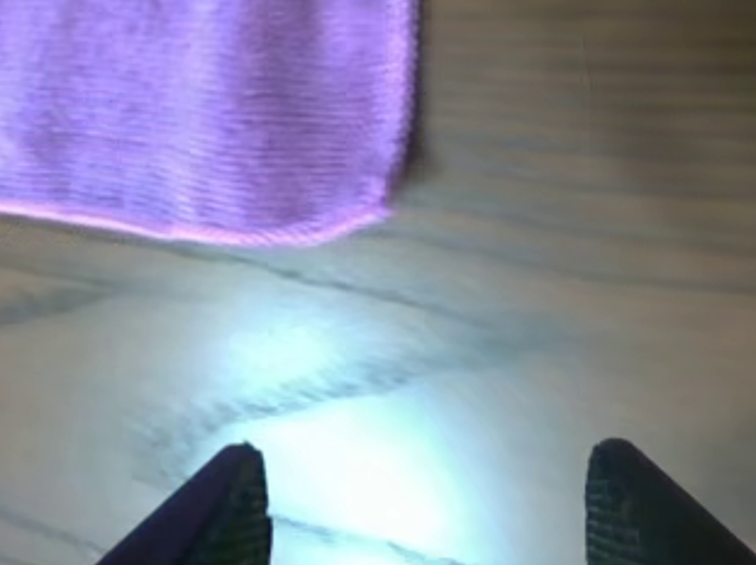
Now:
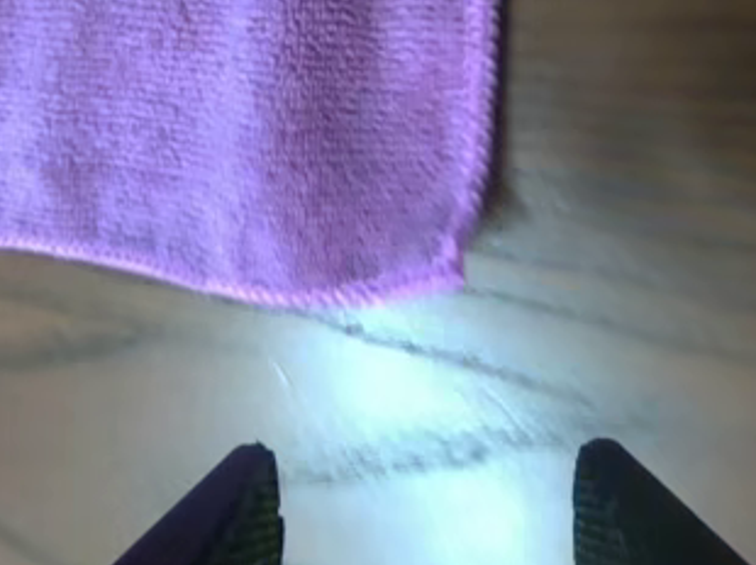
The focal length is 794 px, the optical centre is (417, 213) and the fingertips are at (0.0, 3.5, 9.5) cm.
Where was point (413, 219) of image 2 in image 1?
[348, 171]
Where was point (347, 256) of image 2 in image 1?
[292, 203]
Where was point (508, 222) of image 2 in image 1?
[424, 175]
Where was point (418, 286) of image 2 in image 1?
[354, 223]
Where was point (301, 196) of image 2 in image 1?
[255, 149]
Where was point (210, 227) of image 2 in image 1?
[174, 182]
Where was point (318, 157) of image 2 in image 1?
[270, 117]
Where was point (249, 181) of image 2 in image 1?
[211, 137]
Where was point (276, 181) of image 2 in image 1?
[235, 136]
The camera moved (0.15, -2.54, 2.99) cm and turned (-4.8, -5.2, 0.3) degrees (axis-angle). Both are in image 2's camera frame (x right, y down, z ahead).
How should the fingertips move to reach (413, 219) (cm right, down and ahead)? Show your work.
In image 1: (348, 171)
Lens distortion: small
Corrected for the turn = (348, 171) rotated by (4.8, 5.2, -0.3) degrees = (420, 104)
Parallax in y = 104 - 219 = -115 px
Pixels from centre = 104 - 213 = -109 px
Depth = (focal length × move down - pixels from centre × move ahead) / parallax = (794 × (-2.54) - (-109) × 2.99) / (-115) = (-2016.76 - (-325.91)) / (-115) = -1690.85 / (-115) = 14.7 cm
Right of the camera = (x - centre x) × depth / focal length = (413 - 417) × 14.7 / 794 = -0.1 cm
Down from the camera = (y - centre y) × depth / focal length = (219 - 213) × 14.7 / 794 = 0.1 cm
From the fingertips = (right, down, depth) - fingertips = (-0.1, 0.1, 14.7) - (0.0, 3.5, 9.5) = (-0.1, -3.4, 5.2) cm
Between the fingers? no
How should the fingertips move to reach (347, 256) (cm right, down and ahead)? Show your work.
In image 1: (292, 203)
Lens distortion: small
Corrected for the turn = (292, 203) rotated by (4.8, 5.2, -0.3) degrees = (364, 137)
Parallax in y = 137 - 256 = -119 px
Pixels from centre = 137 - 213 = -76 px
Depth = (focal length × move down - pixels from centre × move ahead) / parallax = (794 × (-2.54) - (-76) × 2.99) / (-119) = (-2016.76 - (-227.24)) / (-119) = -1789.52 / (-119) = 15.0 cm
Right of the camera = (x - centre x) × depth / focal length = (347 - 417) × 15.0 / 794 = -1.3 cm
Down from the camera = (y - centre y) × depth / focal length = (256 - 213) × 15.0 / 794 = 0.8 cm
From the fingertips = (right, down, depth) - fingertips = (-1.3, 0.8, 15.0) - (0.0, 3.5, 9.5) = (-1.3, -2.7, 5.5) cm
Between the fingers? no
